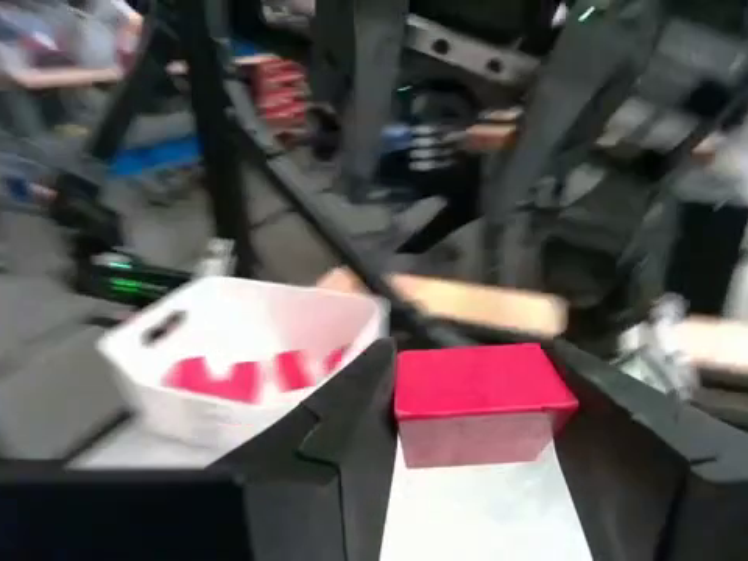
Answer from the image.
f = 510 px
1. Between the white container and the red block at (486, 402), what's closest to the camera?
The red block
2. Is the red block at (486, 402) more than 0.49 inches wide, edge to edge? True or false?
True
